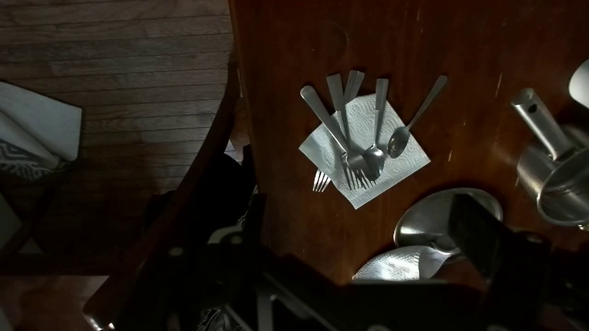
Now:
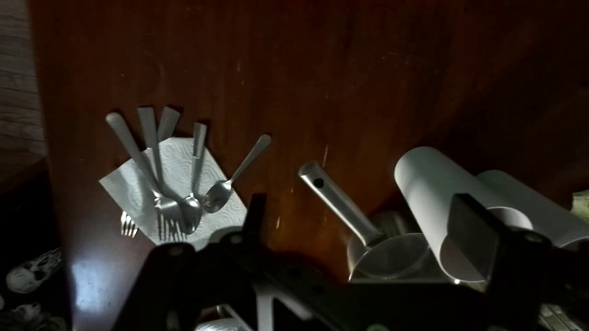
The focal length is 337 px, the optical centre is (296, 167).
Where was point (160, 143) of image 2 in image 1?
[347, 105]
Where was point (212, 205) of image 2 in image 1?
[397, 149]
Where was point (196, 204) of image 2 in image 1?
[378, 153]
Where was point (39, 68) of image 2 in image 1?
[244, 61]
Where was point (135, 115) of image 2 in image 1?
[324, 84]
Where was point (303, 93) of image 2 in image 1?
[480, 27]
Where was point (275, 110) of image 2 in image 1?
[452, 50]
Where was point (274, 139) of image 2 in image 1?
[449, 78]
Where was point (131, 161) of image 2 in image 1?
[323, 125]
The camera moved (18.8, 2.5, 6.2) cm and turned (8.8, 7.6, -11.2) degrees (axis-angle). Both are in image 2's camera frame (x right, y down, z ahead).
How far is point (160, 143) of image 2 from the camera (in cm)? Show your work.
Match in image 1: (347, 105)
Lens distortion: small
Corrected for the turn = (347, 105) rotated by (-8.8, -7.6, 11.2) degrees = (307, 164)
Parallax in x = 307 − 160 = 147 px
Pixels from centre = 307 − 296 = 11 px
Depth = (focal length × move right − pixels from centre × move ahead) ÷ parallax = (337 × 18.8 − 11 × 6.2) ÷ 147 = (6335.6 − 68.2) ÷ 147 = 6267.4 ÷ 147 = 42.6 cm
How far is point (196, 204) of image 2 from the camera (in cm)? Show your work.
Match in image 1: (378, 153)
Lens distortion: small
Corrected for the turn = (378, 153) rotated by (-8.8, -7.6, 11.2) degrees = (329, 216)
Parallax in x = 329 − 196 = 133 px
Pixels from centre = 329 − 296 = 33 px
Depth = (focal length × move right − pixels from centre × move ahead) ÷ parallax = (337 × 18.8 − 33 × 6.2) ÷ 133 = (6335.6 − 204.6) ÷ 133 = 6131 ÷ 133 = 46.1 cm
